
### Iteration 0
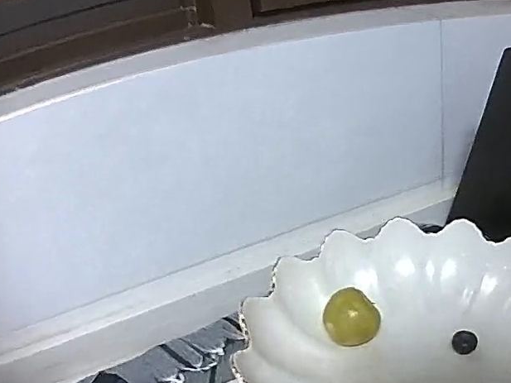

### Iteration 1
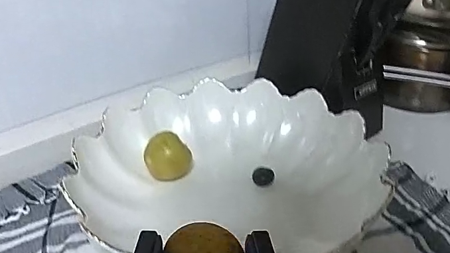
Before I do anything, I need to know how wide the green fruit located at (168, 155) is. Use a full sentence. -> The breadth of the green fruit located at (168, 155) is about 4.6 centimetres.
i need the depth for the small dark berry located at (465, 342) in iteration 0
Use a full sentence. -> The distance between the lens and the small dark berry located at (465, 342) in iteration 0 is 40.8 centimetres.
